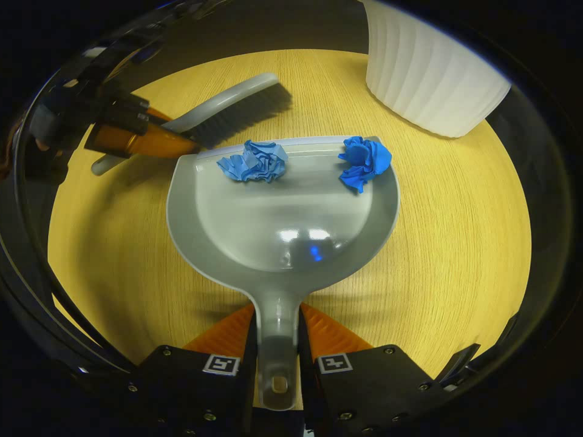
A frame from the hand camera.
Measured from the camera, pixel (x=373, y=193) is 15 centimeters away.
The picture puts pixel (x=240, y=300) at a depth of 14 centimeters.
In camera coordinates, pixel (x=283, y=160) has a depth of 16 centimeters.
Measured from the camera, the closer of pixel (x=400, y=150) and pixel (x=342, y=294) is pixel (x=342, y=294).
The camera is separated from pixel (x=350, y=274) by 12 centimeters.
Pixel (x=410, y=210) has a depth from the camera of 15 centimeters.
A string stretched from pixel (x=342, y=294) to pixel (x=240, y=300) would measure 8 centimeters.
